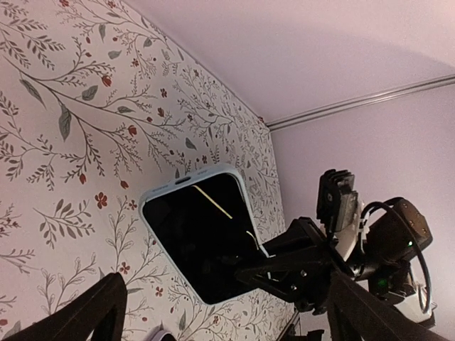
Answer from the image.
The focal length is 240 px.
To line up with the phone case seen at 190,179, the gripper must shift left.
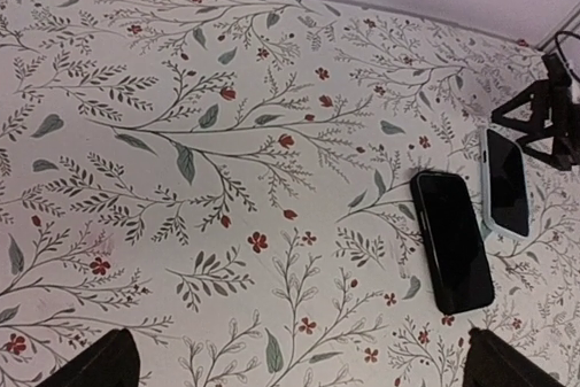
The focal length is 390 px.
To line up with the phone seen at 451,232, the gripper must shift right.
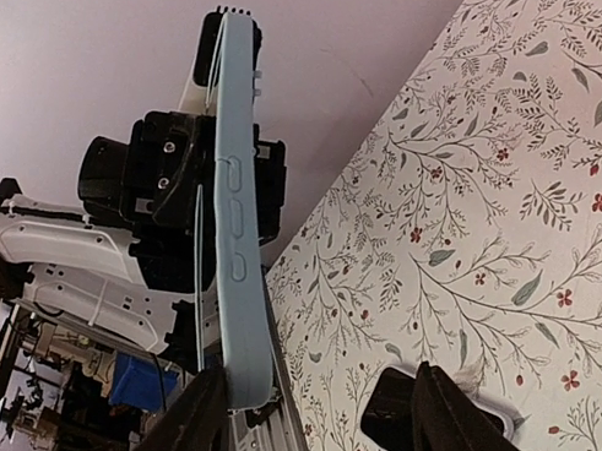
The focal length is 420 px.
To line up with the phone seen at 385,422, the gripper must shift right.
